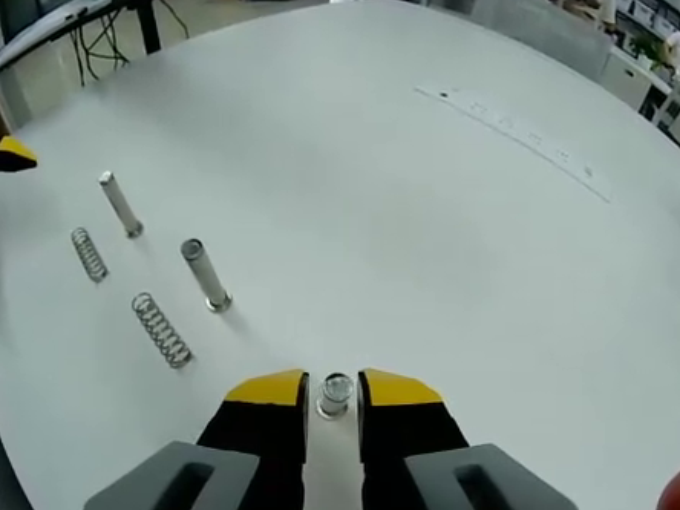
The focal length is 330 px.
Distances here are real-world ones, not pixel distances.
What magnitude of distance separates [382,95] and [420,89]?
65 mm

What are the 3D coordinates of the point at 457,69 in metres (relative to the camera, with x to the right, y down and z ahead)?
(0.199, -0.302, 0.452)

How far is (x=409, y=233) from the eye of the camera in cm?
23.6

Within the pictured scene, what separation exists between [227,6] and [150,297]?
16.432 ft

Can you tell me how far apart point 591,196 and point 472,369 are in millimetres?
273

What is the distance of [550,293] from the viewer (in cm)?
21.1

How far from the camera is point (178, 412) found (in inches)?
5.89

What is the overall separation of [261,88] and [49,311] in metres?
0.341

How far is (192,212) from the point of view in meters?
0.234

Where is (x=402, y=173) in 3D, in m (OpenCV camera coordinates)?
(0.055, -0.070, 0.275)

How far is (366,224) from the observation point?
0.780ft

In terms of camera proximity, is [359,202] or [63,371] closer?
[63,371]

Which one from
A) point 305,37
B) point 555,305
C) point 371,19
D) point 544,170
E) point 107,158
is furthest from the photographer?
point 371,19

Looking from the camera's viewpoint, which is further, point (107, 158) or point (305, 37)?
point (305, 37)

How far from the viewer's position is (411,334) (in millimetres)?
189

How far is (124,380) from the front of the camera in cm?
15.4

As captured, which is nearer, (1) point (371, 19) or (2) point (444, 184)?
(2) point (444, 184)

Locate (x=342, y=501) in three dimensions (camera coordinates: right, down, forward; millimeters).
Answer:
(3, 126, 131)

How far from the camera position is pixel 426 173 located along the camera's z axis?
0.278 meters

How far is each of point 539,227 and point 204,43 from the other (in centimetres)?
61.2

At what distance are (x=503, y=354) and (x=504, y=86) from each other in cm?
45.6

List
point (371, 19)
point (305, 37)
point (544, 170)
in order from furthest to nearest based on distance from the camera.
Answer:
point (371, 19), point (305, 37), point (544, 170)

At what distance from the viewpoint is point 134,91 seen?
36.5cm
